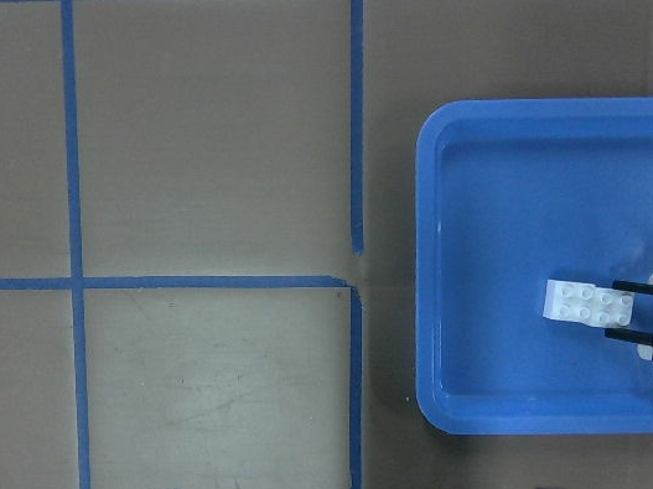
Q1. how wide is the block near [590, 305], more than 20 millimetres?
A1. Yes

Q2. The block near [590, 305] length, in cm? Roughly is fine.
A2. Roughly 7 centimetres at its longest.

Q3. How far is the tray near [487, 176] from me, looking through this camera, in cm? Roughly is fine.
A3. That's 48 centimetres.

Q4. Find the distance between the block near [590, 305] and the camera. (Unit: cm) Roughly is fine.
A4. 47 centimetres, roughly.

